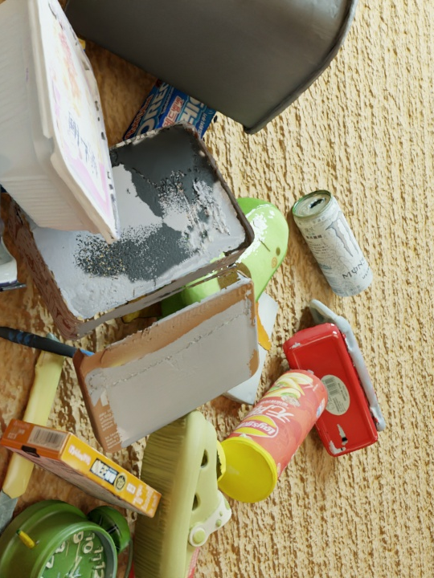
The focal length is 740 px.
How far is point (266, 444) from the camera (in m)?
0.796
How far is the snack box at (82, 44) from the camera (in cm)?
66.2
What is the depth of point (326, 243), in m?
0.946
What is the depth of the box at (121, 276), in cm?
64.6
